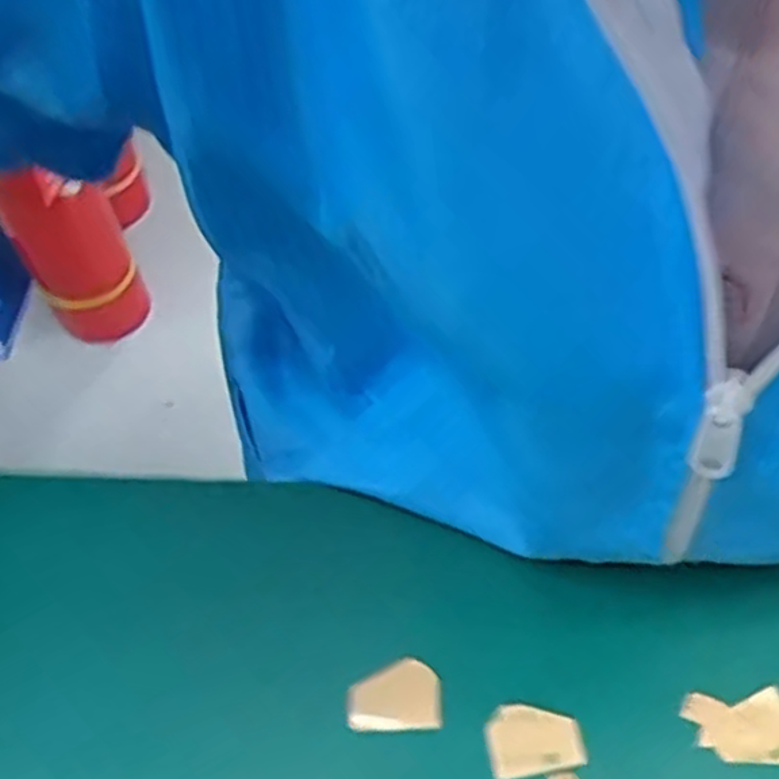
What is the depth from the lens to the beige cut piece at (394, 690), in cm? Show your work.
Edges: (347, 694), (441, 694)
True size across the line of sight ≈ 3.2 cm
Size in the image = 441 − 347 = 94 px
Focal length ≈ 930 px
Distance = focal length × true size / size in the image = 930 × 3.2 / 94 = 31.7 cm
